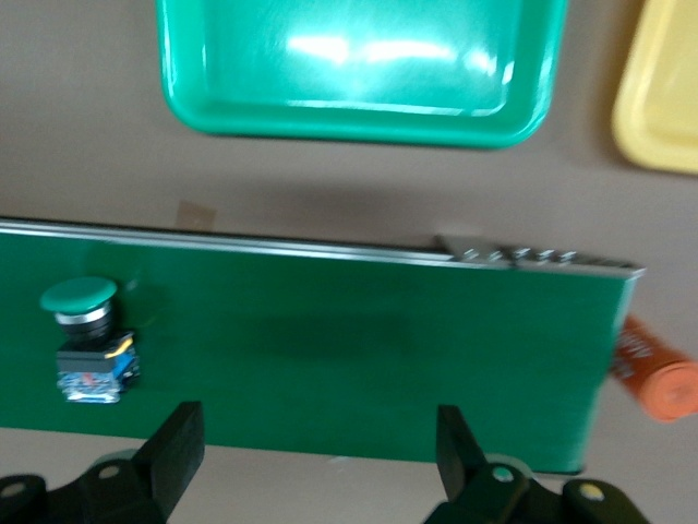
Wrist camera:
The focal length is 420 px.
Q: How far apart are the spot at pixel (352, 404) and the spot at pixel (269, 283) in real space, point to point? No need to be exact.
A: 101 millimeters
Q: How do the spot at pixel (263, 487) and the spot at pixel (269, 283) compare, which is closer to the camera?
A: The spot at pixel (269, 283)
Q: Need depth of the spot at pixel (352, 404) from the camera. No need to be exact.
A: 287 millimeters
Q: the depth at the spot at pixel (581, 451)? No need to be exact.
A: 299 millimeters
Q: From the camera, how far is the spot at pixel (220, 50)? No need to be exact.
A: 290 millimeters
Q: What's the depth of the spot at pixel (443, 63) in this frame? No need to be exact.
A: 285 millimeters
Q: How far does the camera sit from the spot at pixel (254, 259)? No need to be exact.
A: 258 millimeters
Q: What's the length of the vector from the spot at pixel (263, 487) to the spot at pixel (220, 50)? No need to be exact.
A: 381 millimeters
